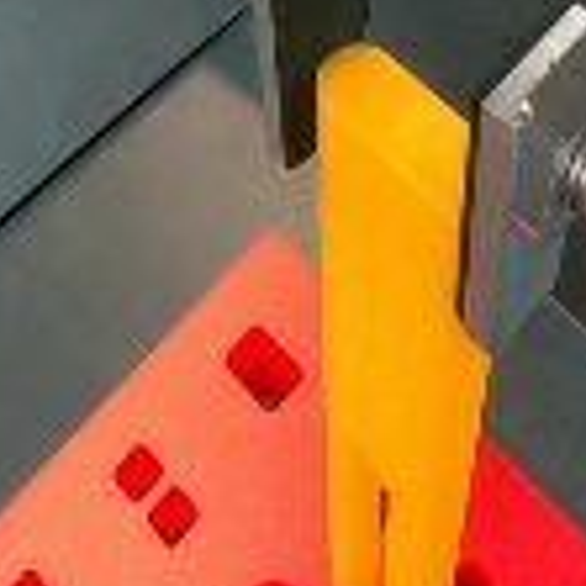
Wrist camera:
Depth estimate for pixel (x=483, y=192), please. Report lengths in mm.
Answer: 117 millimetres
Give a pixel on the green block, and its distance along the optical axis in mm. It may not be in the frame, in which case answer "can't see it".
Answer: can't see it
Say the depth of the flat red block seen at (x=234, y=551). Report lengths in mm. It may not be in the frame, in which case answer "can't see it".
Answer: 362 millimetres
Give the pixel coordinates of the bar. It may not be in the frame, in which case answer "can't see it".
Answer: (x=388, y=393)
